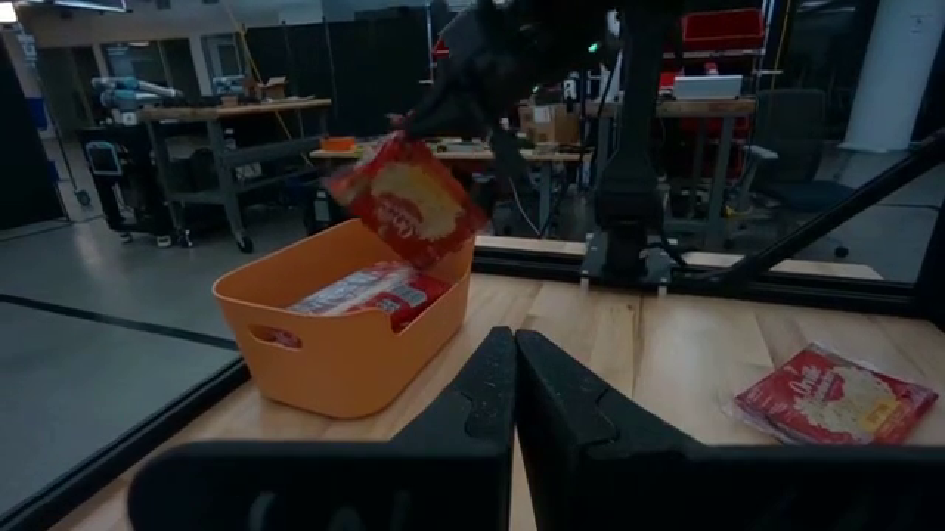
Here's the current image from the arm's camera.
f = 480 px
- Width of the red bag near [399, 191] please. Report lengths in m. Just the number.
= 0.134
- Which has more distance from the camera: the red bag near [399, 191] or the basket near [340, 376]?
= red bag
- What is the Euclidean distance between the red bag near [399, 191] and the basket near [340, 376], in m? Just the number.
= 0.196
